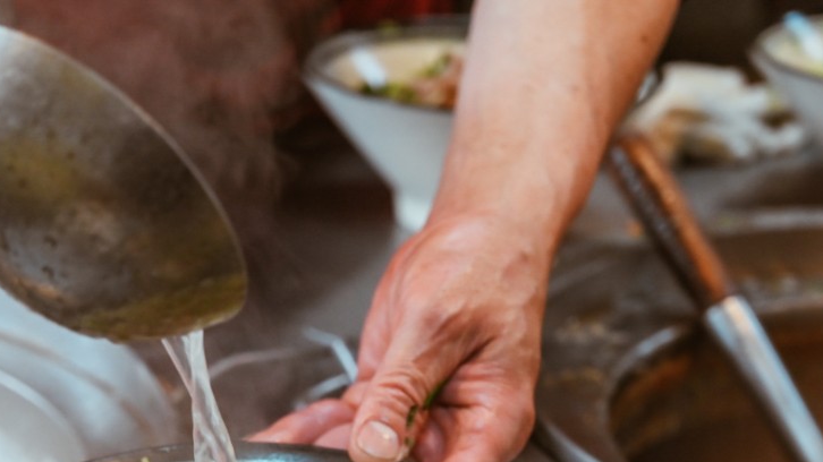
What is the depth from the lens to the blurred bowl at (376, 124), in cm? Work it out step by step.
Edge pixels: (410, 25), (410, 231)
True size across the view ≈ 11.2 cm
Size in pixels = 231 - 25 = 206 px
Focal length ≈ 3290 px
Distance from the camera = focal length * true size / size in pixels = 3290 * 11.2 / 206 = 178.9 cm
